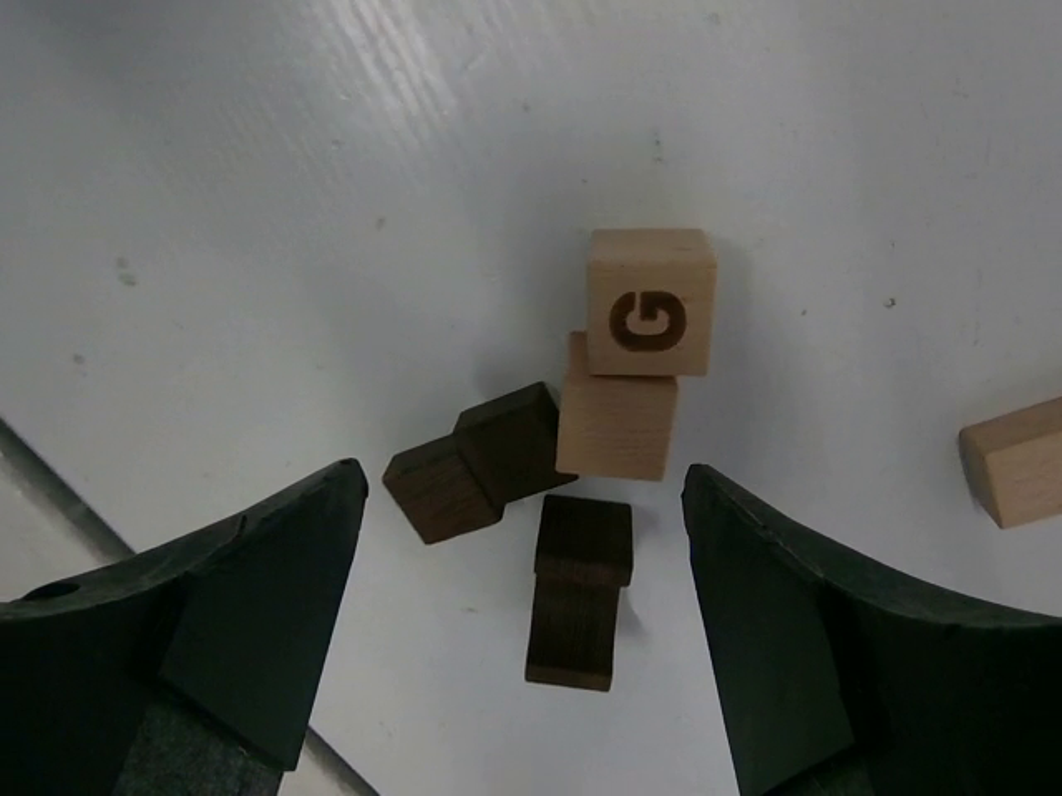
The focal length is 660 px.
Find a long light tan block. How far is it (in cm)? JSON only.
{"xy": [618, 418], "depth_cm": 17.0}
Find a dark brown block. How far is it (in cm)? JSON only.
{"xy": [428, 480], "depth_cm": 20.6}
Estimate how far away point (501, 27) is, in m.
0.154
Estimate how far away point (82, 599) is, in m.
0.071
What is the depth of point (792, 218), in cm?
16.9
